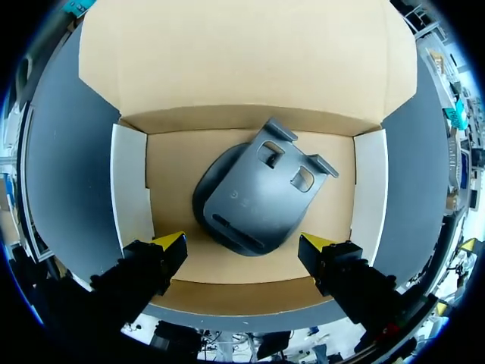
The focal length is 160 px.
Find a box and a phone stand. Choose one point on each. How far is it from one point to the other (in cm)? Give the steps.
Box: at (131, 182), depth ≈ 9.9 cm
Phone stand: at (254, 200), depth ≈ 9.7 cm
Gap in the image plane ≈ 9.1 cm
Depth gap = 9.9 − 9.7 = 0.2 cm
Straight-line distance = √(gap in the image plane² + depth gap²) = √(9.1² + 0.2²) = 9.1 cm
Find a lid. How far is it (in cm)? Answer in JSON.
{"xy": [251, 61], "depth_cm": 6.4}
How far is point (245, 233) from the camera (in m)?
0.099
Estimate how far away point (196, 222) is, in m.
0.116
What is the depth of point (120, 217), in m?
0.086
